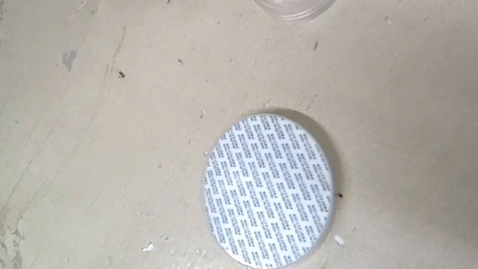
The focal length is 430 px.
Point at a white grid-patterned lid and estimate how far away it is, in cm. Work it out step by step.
Position in the image: (272, 191)
Opposite edges: (204, 204), (333, 178)
Size in the image = √((333 − 204)² + (204 − 178)²) = 132 px
Actual size ≈ 8.2 cm
Depth = focal length × actual size ÷ size in the image = 430 × 8.2 ÷ 132 = 26.7 cm
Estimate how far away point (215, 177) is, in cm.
27.6
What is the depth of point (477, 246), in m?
0.208
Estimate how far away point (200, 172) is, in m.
0.291
